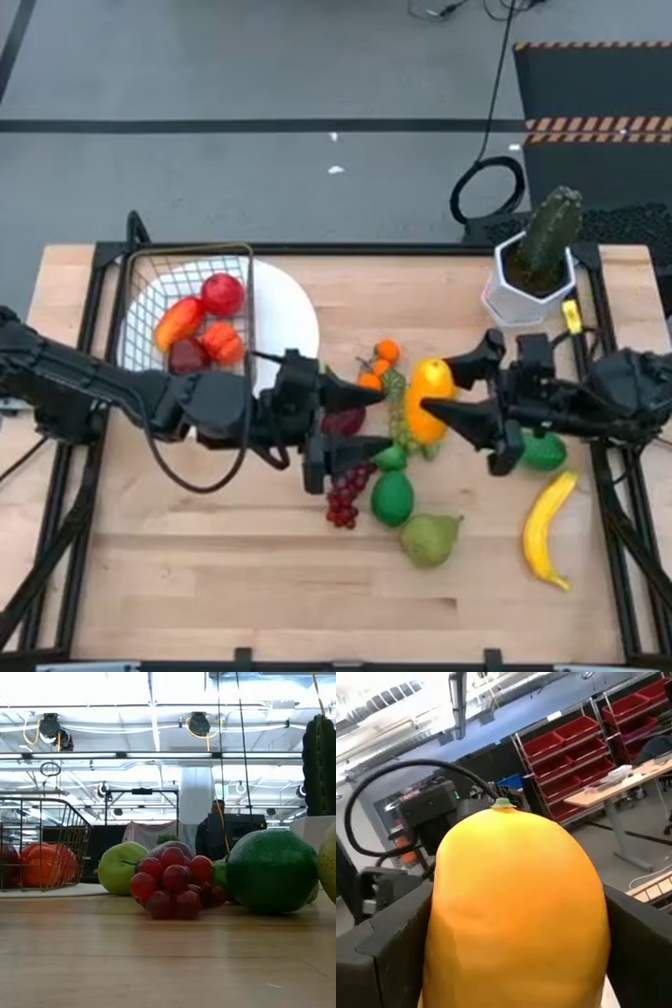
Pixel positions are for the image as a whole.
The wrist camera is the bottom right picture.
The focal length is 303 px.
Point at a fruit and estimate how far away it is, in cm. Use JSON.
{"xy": [509, 904], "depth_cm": 7.8}
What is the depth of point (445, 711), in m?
4.60
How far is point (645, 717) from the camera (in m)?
4.20
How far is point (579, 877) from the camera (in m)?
0.08
